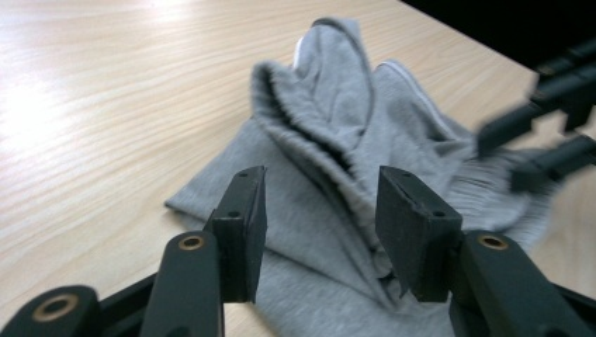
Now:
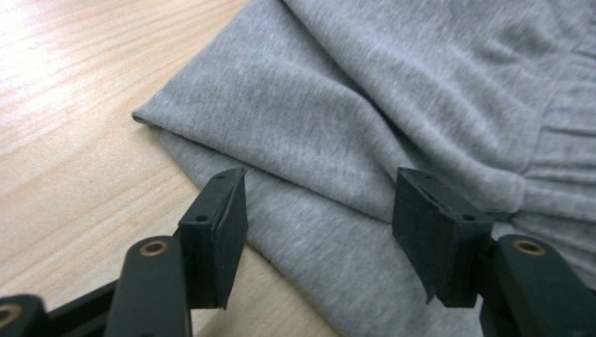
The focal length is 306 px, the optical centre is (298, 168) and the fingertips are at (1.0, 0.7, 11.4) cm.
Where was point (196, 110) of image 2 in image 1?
[213, 200]
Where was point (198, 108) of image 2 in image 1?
[215, 199]
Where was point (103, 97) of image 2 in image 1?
[140, 186]
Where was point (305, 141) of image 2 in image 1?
[289, 223]
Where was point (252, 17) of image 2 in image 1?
[248, 133]
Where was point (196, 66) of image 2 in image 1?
[212, 169]
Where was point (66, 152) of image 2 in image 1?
[114, 228]
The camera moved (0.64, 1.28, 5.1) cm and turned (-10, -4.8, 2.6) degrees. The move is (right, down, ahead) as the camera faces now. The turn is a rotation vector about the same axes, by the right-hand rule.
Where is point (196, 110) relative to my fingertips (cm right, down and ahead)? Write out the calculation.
Match in image 1: (213, 200)
Lens distortion: small
With the camera's turn undone = (213, 200) rotated by (10, 4.8, -2.6) degrees = (241, 149)
Parallax in x = 241 - 196 = 45 px
Pixels from centre = 241 - 298 = -57 px
Depth = (focal length * move right - pixels from centre * move ahead) / parallax = (306 * 0.64 - (-57) * 5.1) / 45 = (195.84 - (-290.7)) / 45 = 486.54 / 45 = 10.8 cm
Right of the camera = (x - centre x) * depth / focal length = (196 - 298) * 10.8 / 306 = -3.6 cm
Down from the camera = (y - centre y) * depth / focal length = (110 - 168) * 10.8 / 306 = -2.0 cm
Offset = (right, down, depth) - fingertips = (-3.6, -2.0, 10.8) - (1.0, 0.7, 11.4) = (-4.6, -2.7, -0.6) cm
Would the fingertips close on that exact spot? no
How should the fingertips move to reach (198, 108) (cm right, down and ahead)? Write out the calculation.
Match in image 1: (215, 199)
Lens distortion: small
With the camera's turn undone = (215, 199) rotated by (10, 4.8, -2.6) degrees = (242, 148)
Parallax in x = 242 - 198 = 44 px
Pixels from centre = 242 - 298 = -56 px
Depth = (focal length * move right - pixels from centre * move ahead) / parallax = (306 * 0.64 - (-56) * 5.1) / 44 = (195.84 - (-285.6)) / 44 = 481.44 / 44 = 10.9 cm
Right of the camera = (x - centre x) * depth / focal length = (198 - 298) * 10.9 / 306 = -3.6 cm
Down from the camera = (y - centre y) * depth / focal length = (108 - 168) * 10.9 / 306 = -2.1 cm
Offset = (right, down, depth) - fingertips = (-3.6, -2.1, 10.9) - (1.0, 0.7, 11.4) = (-4.6, -2.8, -0.5) cm
Would the fingertips close on that exact spot? no
